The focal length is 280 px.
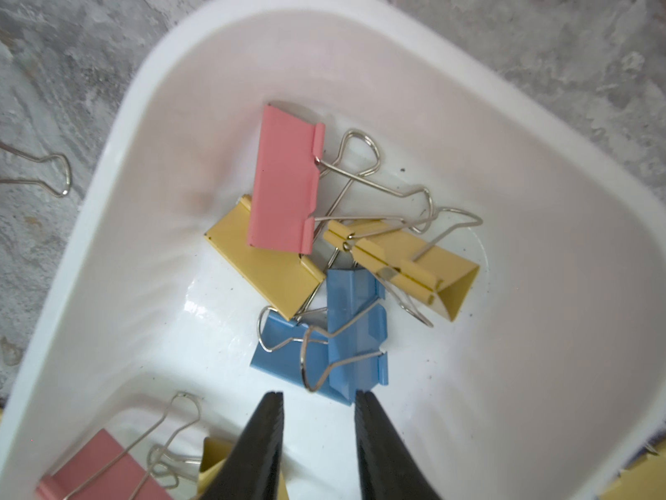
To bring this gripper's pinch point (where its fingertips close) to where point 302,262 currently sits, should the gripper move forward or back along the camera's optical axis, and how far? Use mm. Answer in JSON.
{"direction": "forward", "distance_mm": 23}

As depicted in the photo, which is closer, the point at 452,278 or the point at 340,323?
the point at 452,278

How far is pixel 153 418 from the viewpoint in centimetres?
15.0

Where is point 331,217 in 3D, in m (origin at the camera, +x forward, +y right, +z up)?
(0.125, -0.001, 0.014)

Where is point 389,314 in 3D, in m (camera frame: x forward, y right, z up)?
(0.141, 0.028, -0.030)

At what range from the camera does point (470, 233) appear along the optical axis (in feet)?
0.436

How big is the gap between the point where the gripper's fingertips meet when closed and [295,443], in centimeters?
8.2

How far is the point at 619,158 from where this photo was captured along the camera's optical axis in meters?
0.129

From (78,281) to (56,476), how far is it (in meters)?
0.100

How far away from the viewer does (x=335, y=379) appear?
12.6 centimetres

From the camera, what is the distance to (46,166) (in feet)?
0.428

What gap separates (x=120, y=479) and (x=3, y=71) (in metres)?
0.182

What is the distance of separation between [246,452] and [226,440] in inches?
4.41

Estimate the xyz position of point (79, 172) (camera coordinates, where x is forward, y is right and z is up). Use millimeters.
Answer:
(131, -125, 35)

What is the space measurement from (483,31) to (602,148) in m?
0.072

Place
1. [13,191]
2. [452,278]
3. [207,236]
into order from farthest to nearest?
[13,191]
[207,236]
[452,278]

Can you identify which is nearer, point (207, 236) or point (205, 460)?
point (207, 236)

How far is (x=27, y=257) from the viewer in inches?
5.48

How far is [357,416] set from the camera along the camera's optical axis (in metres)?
0.089

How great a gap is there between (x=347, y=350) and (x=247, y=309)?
0.054 m

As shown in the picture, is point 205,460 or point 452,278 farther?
point 205,460

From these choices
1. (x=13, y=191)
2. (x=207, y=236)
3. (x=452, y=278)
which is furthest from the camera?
(x=13, y=191)

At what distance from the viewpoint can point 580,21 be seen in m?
0.119

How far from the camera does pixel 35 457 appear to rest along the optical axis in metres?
0.096

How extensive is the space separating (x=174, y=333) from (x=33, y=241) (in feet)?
0.280

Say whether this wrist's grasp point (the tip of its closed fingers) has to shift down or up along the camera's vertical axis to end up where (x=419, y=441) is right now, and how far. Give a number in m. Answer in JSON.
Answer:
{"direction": "down", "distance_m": 0.043}

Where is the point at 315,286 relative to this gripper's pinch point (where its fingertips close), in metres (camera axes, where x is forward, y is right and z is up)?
(0.027, -0.004, 0.035)
